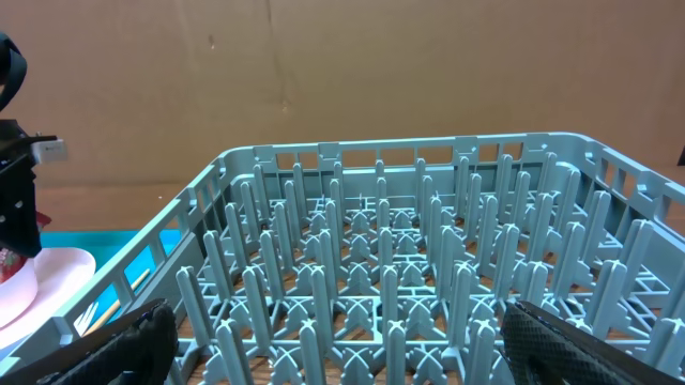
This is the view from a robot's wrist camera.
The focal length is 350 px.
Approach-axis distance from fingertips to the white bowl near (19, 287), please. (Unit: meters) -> About 0.200 meters.
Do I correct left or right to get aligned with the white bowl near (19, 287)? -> left
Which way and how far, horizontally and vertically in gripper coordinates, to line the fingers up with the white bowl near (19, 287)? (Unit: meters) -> Left: 0.321 meters and down: 0.160 meters.
